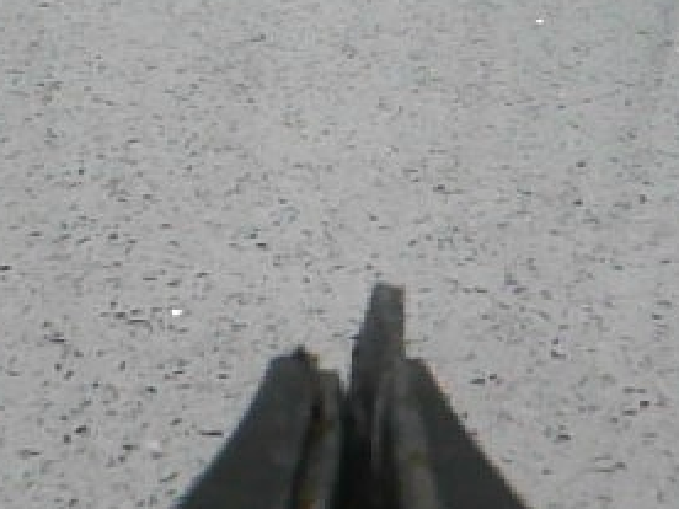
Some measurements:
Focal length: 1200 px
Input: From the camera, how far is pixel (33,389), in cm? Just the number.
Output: 22.5
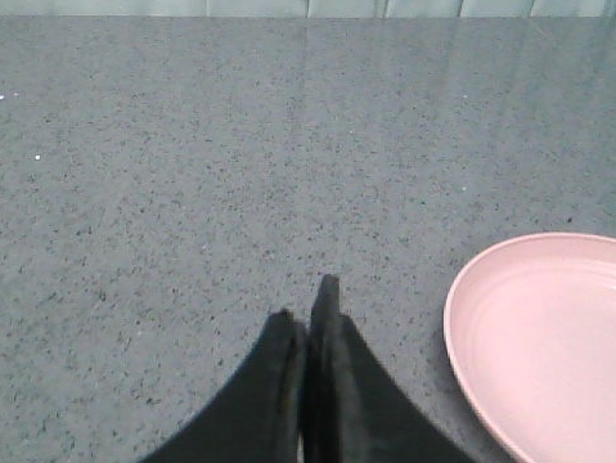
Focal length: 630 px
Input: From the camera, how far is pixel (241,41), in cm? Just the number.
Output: 67.2
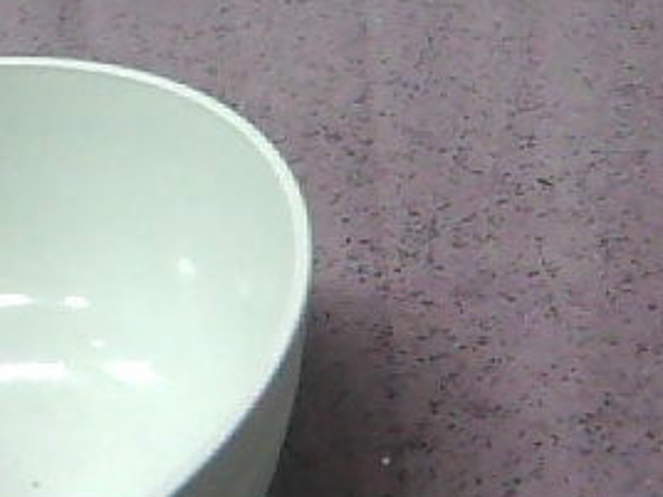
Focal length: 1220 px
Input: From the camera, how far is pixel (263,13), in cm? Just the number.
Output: 57.1
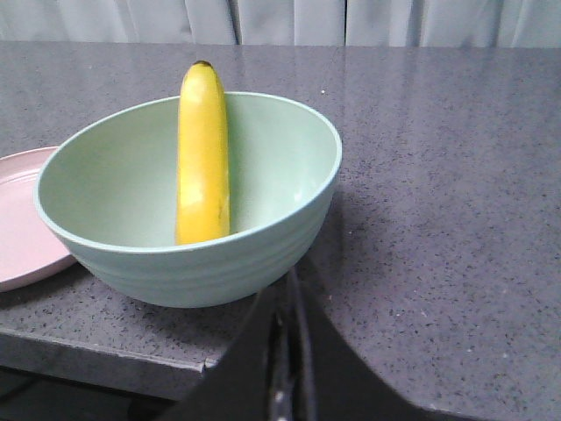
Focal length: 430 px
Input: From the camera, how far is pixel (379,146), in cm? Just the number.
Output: 47.6
